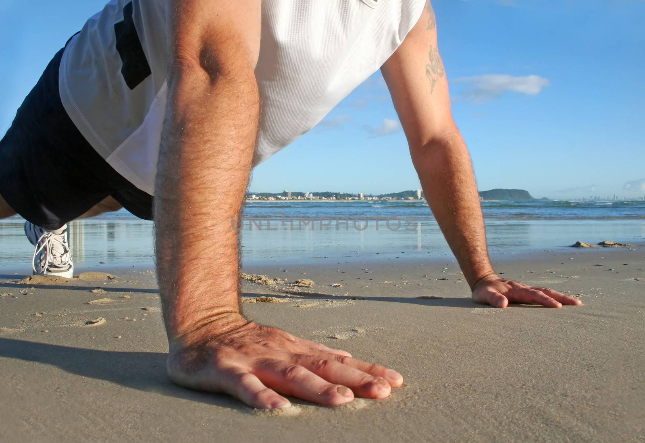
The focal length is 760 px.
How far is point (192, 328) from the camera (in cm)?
111.8
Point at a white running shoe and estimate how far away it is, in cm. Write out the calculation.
Position in the image: (50, 251)
Edge pixels: (29, 222), (66, 278)
Size in pixels = √((66 − 29)² + (278 − 222)²) = 67 px
True size ≈ 20.0 cm
Depth = focal length × true size ÷ size in pixels = 760 × 20.0 ÷ 67 = 226.9 cm
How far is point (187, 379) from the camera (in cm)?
108.6
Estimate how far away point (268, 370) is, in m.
1.076
